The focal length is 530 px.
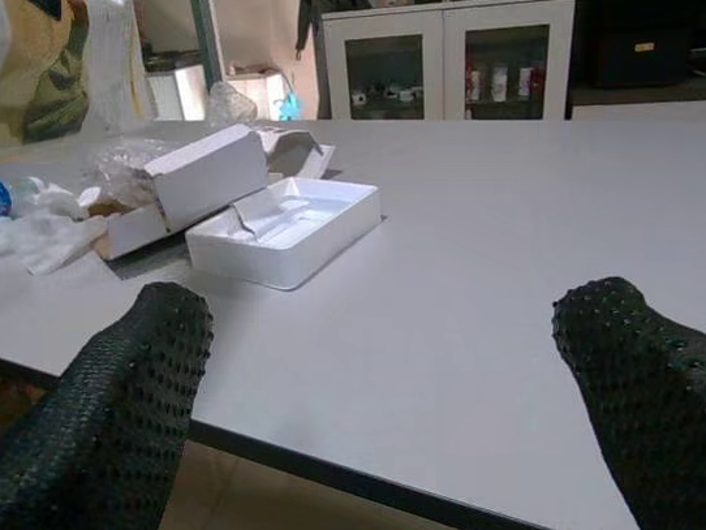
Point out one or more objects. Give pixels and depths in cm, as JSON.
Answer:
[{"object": "white tray", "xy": [284, 225], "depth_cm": 45.7}, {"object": "open white box", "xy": [198, 173], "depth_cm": 41.0}]

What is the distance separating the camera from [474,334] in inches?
11.43

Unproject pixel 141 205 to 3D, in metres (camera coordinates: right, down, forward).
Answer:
(-0.196, -0.056, 0.484)

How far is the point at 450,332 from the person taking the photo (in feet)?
0.966

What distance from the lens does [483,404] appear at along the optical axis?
242mm

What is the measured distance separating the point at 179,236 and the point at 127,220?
7.1cm

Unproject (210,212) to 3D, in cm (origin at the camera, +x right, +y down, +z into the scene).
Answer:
(-11.7, -4.3, 42.9)

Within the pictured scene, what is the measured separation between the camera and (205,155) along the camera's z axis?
409 mm

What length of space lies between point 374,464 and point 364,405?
0.115 feet

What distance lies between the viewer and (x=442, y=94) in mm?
1445

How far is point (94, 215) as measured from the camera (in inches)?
18.96

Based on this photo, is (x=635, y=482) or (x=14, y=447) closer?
(x=14, y=447)

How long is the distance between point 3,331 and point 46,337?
37mm

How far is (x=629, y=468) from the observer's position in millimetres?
79

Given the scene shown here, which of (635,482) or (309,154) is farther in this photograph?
(309,154)

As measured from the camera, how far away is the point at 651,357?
0.074 meters

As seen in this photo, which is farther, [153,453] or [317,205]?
[317,205]

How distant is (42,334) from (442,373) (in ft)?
0.836
